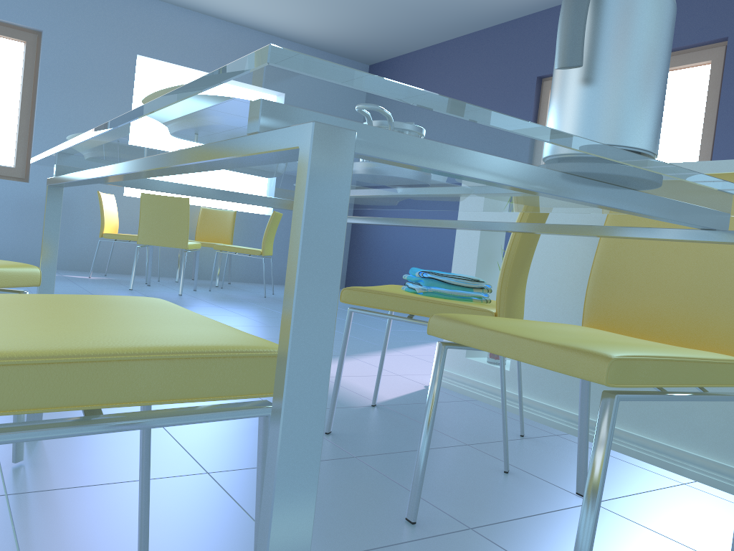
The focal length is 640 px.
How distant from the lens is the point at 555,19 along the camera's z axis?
16.1ft

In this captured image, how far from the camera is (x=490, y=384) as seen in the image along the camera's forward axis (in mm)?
2189

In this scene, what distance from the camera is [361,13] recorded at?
5507 mm

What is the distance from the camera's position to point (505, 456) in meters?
1.47

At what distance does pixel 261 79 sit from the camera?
0.40 meters

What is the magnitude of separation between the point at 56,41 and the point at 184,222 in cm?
217

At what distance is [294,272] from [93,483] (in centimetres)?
97

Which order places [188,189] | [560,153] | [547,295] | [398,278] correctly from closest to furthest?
[560,153], [188,189], [547,295], [398,278]

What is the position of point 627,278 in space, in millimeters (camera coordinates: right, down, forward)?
(513, 5, 1252)

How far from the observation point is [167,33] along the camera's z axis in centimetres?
581

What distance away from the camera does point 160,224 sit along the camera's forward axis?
456cm

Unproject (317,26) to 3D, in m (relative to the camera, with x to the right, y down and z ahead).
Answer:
(-0.46, -2.34, 5.98)

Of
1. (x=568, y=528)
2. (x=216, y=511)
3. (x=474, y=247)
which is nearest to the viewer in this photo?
(x=216, y=511)

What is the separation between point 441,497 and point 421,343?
2213mm

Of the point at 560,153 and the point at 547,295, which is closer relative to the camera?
the point at 560,153

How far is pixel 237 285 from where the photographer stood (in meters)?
6.06

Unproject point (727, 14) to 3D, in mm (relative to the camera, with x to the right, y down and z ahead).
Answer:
(2157, -1560, 3806)

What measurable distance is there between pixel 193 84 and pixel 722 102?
4110mm

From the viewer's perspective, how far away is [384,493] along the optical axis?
1267mm

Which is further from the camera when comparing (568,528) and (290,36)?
(290,36)

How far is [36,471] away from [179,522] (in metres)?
0.34

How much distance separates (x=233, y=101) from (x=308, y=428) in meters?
0.25
